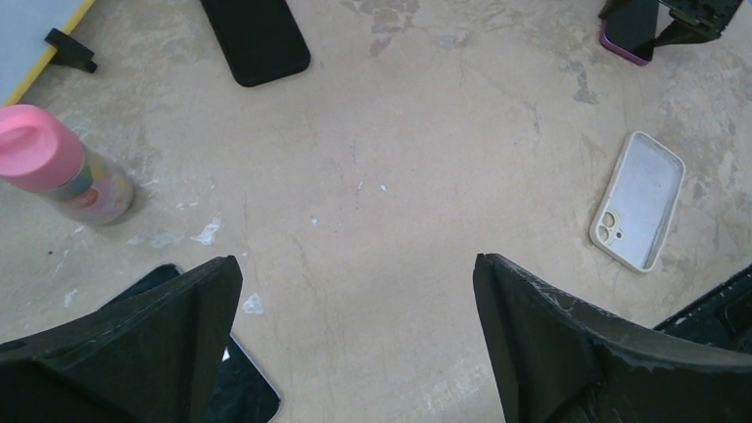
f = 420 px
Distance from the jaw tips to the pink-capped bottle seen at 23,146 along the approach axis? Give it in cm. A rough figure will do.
About 8 centimeters

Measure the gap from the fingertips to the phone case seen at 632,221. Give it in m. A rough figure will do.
About 0.40 meters

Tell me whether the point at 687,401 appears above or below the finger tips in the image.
Below

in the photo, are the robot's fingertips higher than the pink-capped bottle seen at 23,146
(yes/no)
No

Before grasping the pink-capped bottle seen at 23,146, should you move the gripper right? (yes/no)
No

